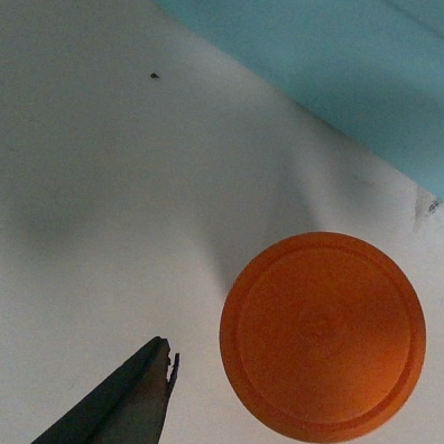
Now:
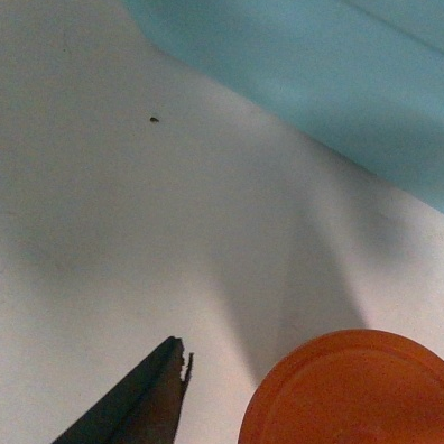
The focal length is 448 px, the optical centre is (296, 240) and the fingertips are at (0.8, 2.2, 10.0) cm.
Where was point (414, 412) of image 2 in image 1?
[369, 303]
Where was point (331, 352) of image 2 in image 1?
[307, 247]
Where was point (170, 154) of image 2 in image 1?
[167, 108]
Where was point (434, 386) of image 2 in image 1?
[387, 285]
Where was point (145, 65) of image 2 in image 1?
[149, 25]
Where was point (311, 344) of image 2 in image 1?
[291, 240]
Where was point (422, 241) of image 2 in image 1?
[390, 202]
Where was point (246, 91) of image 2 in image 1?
[242, 56]
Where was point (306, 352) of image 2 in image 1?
[286, 245]
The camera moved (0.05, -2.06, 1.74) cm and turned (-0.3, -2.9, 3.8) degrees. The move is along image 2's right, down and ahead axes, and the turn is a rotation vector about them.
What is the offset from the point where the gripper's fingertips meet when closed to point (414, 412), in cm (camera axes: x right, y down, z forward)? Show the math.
Match in image 1: (369, 303)
Lens distortion: small
Corrected for the turn = (369, 303) rotated by (0.3, 2.9, -3.8) degrees = (396, 295)
Shift in y = 295 − 412 = -117 px
Pixels from centre = 295 − 240 = 55 px
Depth = (focal length × move down − pixels from centre × move ahead) ÷ shift = (448 × (-2.06) − 55 × 1.74) ÷ (-117) = (-922.88 − 95.7) ÷ (-117) = -1018.58 ÷ (-117) = 8.7 cm
Right of the camera = (x − centre x) × depth ÷ focal length = (414 − 296) × 8.7 ÷ 448 = 2.3 cm
Down from the camera = (y − centre y) × depth ÷ focal length = (412 − 240) × 8.7 ÷ 448 = 3.3 cm
From the fingertips = (right, down, depth) − fingertips = (2.3, 3.3, 8.7) − (0.8, 2.2, 10.0) = (1.5, 1.1, -1.3) cm
Is that point where the fingertips would close? yes
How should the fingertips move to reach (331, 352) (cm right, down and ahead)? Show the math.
Match in image 1: (307, 247)
Lens distortion: small
Corrected for the turn = (307, 247) rotated by (0.3, 2.9, -3.8) degrees = (330, 243)
Shift in y = 243 − 352 = -109 px
Pixels from centre = 243 − 240 = 3 px
Depth = (focal length × move down − pixels from centre × move ahead) ÷ shift = (448 × (-2.06) − 3 × 1.74) ÷ (-109) = (-922.88 − 5.22) ÷ (-109) = -928.1 ÷ (-109) = 8.5 cm
Right of the camera = (x − centre x) × depth ÷ focal length = (331 − 296) × 8.5 ÷ 448 = 0.7 cm
Down from the camera = (y − centre y) × depth ÷ focal length = (352 − 240) × 8.5 ÷ 448 = 2.1 cm
From the fingertips = (right, down, depth) − fingertips = (0.7, 2.1, 8.5) − (0.8, 2.2, 10.0) = (-0.1, -0.1, -1.5) cm
Is that point where the fingertips would close? yes
